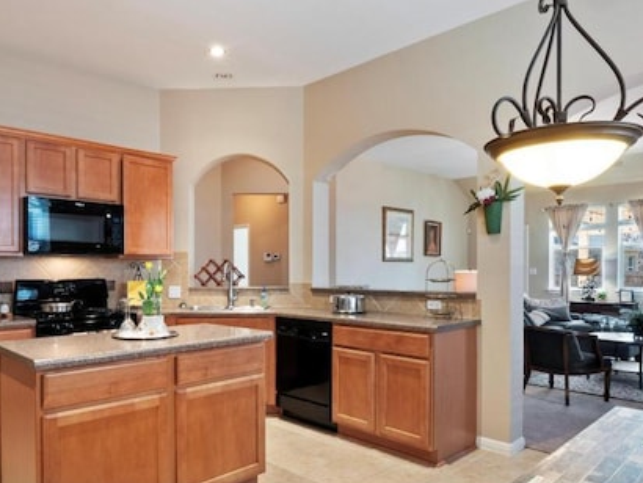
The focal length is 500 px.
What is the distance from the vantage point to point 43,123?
4.30 metres

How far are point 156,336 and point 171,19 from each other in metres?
2.42

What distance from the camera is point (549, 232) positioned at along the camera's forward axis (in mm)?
10118

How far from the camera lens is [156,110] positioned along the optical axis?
16.8 feet

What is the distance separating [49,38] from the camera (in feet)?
12.8

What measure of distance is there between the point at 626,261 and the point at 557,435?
6.41m

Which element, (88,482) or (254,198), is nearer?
(88,482)

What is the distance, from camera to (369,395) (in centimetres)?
368

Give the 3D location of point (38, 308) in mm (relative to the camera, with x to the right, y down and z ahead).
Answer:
(-2338, 550, 3918)

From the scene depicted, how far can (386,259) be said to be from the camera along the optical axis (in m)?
8.16

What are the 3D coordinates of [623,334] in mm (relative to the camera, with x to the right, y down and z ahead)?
(3694, 1174, 6528)

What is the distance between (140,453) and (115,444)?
149 millimetres

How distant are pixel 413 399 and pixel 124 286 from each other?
294 cm

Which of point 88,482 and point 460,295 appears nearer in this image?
point 88,482

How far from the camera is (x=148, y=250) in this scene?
4626 mm

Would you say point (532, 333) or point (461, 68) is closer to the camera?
point (461, 68)

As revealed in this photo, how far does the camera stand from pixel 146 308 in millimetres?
2571

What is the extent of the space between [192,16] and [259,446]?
2994mm

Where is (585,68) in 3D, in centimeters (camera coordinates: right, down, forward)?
(163, -107, 339)

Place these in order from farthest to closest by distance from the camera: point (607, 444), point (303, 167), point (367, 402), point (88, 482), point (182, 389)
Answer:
point (303, 167)
point (367, 402)
point (182, 389)
point (88, 482)
point (607, 444)

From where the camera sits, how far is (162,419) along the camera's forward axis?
237cm

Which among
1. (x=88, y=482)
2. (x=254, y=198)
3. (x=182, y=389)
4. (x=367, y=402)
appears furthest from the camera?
(x=254, y=198)

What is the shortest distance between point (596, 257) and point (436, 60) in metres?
7.09
